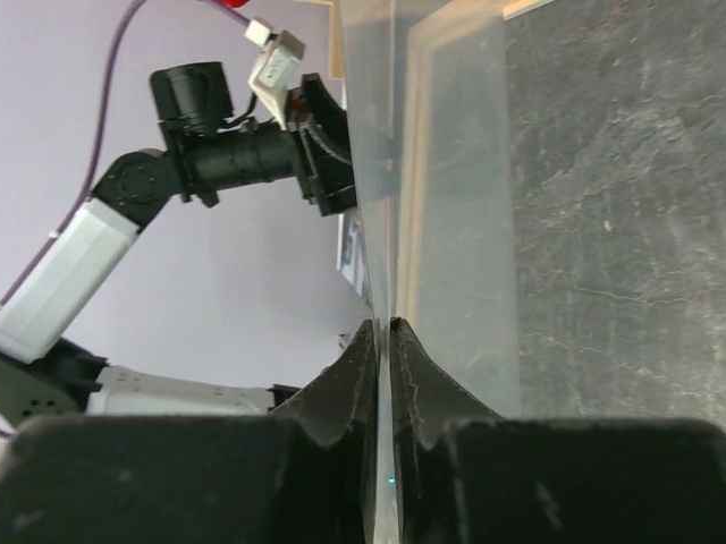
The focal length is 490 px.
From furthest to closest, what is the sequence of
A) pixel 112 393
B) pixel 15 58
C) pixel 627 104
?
pixel 15 58 > pixel 112 393 > pixel 627 104

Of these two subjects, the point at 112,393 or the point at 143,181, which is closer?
the point at 143,181

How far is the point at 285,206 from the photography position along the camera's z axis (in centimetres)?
89.7

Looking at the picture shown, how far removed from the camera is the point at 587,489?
30 mm

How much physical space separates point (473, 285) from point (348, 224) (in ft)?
1.493

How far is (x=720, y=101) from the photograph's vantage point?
0.169 meters

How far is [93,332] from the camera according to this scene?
2.809 feet

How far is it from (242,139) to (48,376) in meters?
0.308

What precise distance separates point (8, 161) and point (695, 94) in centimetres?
92.5

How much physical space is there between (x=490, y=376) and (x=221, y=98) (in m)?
0.357

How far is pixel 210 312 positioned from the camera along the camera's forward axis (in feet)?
2.934

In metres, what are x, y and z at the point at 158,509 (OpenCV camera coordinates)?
(-0.013, 0.015, 0.031)

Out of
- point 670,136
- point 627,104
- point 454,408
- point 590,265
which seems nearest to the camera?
point 454,408

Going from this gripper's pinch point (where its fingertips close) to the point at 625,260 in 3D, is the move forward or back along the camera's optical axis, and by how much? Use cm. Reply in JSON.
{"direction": "forward", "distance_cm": 6.7}

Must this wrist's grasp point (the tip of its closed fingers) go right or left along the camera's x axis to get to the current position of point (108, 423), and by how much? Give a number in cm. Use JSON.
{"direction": "left", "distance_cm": 2.4}

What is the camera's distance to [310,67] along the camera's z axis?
2.854 ft

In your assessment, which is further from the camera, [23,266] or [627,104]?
[23,266]

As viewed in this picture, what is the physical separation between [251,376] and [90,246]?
49.8 cm

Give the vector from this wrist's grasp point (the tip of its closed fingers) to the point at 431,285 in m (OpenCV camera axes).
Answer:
(0.059, -0.005, 0.312)

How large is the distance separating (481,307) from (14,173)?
794 mm

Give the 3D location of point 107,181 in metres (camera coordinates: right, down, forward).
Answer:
(-0.241, -0.085, 0.476)

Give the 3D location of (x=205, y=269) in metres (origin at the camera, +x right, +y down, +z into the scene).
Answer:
(-0.276, -0.005, 0.882)

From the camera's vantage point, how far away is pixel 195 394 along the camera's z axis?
56.5 cm

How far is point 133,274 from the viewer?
85.7 cm

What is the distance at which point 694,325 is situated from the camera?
7.17 inches

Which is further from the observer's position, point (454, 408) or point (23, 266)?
point (23, 266)

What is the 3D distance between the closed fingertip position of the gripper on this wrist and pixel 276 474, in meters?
0.119
